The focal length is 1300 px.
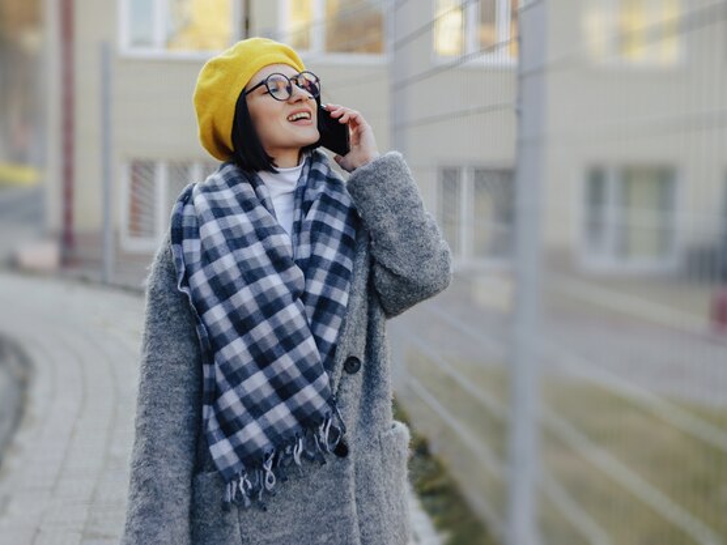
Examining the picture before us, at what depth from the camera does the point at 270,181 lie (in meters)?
2.45

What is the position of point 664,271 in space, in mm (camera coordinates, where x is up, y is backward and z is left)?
(3, -2582, -599)

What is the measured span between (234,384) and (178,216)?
334 millimetres

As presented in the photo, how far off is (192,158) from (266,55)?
3185mm

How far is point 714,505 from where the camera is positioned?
8.59 feet

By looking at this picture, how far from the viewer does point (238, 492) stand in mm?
2307

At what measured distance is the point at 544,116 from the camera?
3575mm

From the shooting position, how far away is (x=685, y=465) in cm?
272

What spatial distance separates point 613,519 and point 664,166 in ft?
3.48

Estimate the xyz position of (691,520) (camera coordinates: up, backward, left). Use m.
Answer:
(-0.52, -2.74, -0.69)

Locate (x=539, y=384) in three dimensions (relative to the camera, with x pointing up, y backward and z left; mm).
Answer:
(-307, -3545, -480)

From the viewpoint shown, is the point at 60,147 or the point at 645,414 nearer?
the point at 645,414

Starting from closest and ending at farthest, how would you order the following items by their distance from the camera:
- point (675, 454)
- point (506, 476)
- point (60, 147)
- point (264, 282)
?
point (264, 282)
point (675, 454)
point (506, 476)
point (60, 147)

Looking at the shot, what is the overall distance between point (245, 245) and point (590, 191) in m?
1.21

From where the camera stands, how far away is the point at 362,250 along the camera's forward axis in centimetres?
240

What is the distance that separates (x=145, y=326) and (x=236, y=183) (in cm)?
31

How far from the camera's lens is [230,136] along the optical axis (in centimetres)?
246

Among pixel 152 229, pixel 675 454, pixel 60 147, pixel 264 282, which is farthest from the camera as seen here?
pixel 60 147

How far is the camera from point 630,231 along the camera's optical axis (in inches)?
111

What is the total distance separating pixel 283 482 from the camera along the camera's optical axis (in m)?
2.35

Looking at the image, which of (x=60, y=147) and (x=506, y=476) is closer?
(x=506, y=476)

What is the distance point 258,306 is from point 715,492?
0.98 m

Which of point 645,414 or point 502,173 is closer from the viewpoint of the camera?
point 645,414
